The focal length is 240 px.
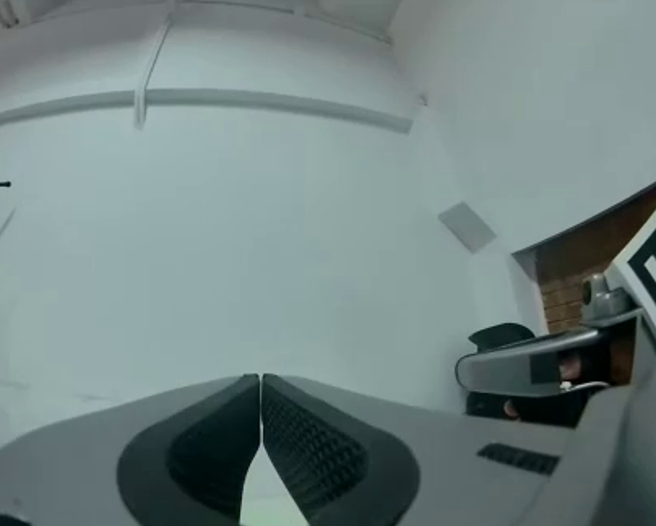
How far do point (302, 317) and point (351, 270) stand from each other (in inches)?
9.04

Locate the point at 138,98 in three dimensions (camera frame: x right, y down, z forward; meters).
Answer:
(-0.689, -0.653, 0.640)

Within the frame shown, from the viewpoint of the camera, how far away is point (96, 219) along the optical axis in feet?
1.730

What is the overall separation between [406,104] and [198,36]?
1146 mm

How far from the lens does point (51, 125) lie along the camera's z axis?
499 mm

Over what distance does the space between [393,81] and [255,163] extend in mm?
1035

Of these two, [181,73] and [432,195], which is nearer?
[181,73]

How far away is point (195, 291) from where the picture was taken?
0.609m

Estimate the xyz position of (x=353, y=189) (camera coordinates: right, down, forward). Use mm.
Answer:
(102, -280, 936)

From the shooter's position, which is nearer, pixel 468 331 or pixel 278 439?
pixel 278 439

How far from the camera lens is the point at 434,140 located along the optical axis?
121.9 centimetres

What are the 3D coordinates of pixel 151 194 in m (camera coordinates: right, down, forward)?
(-0.548, -0.223, 0.624)

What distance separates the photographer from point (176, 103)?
749 millimetres

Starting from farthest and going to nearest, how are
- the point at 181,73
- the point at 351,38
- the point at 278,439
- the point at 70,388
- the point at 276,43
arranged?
the point at 351,38
the point at 276,43
the point at 181,73
the point at 70,388
the point at 278,439

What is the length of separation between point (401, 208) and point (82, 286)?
1157 mm

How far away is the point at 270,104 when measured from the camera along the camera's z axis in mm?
904

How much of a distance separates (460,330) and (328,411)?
103.8cm

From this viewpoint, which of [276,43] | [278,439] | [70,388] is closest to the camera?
[278,439]

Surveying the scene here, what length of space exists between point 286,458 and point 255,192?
2.576 ft

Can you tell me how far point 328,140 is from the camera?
97.2 centimetres

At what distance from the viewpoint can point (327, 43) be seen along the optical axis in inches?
45.49

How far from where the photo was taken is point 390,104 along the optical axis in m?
1.135
